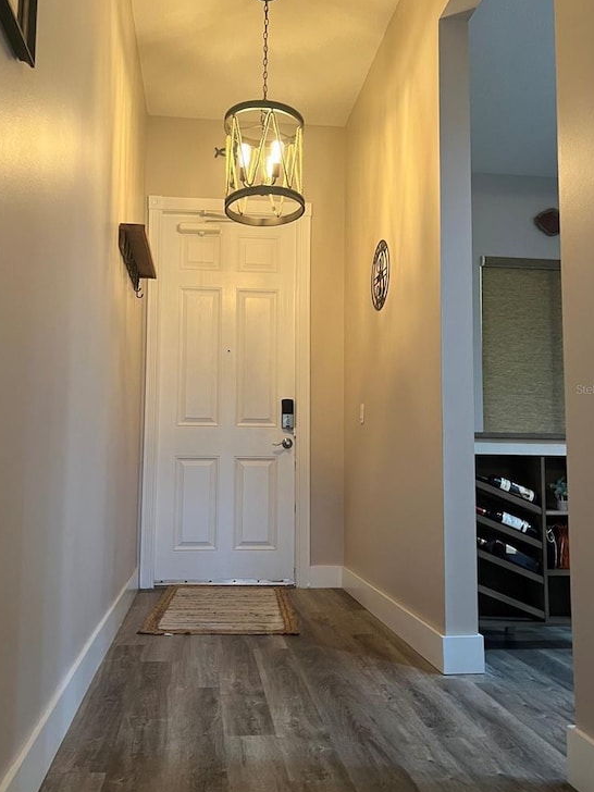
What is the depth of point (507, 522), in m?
2.89
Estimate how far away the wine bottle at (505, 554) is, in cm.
287.5
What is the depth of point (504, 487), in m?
2.92
